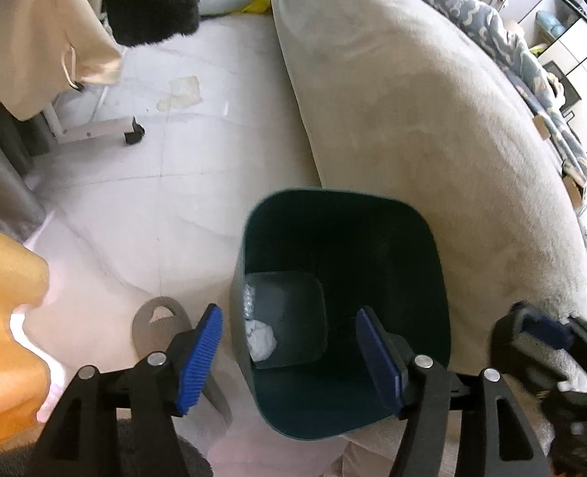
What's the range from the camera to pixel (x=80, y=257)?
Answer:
37.3 centimeters
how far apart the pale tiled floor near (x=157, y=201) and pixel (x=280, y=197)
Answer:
35.3 centimeters
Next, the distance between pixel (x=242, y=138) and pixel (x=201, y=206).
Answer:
20.6 centimeters
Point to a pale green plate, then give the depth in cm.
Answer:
I don't see the pale green plate anywhere in the frame.
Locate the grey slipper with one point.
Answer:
(x=159, y=322)
